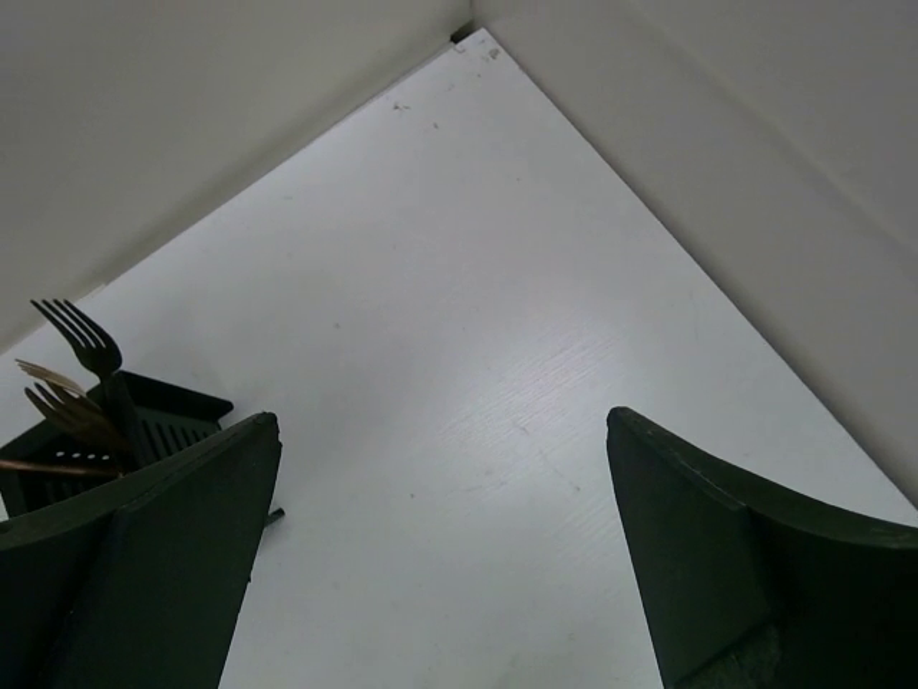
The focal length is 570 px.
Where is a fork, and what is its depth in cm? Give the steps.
Pixel: (91, 343)
Edge pixels: (55, 300), (114, 372)
Apparent span = sqrt((114 - 55)^2 + (372 - 300)^2) = 93 px
True span ≈ 5.1 cm
Distance from the camera = focal length * true span / apparent span = 570 * 5.1 / 93 = 31.3 cm
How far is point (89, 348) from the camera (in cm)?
32.1
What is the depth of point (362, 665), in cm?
40.6
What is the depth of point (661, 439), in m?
0.12
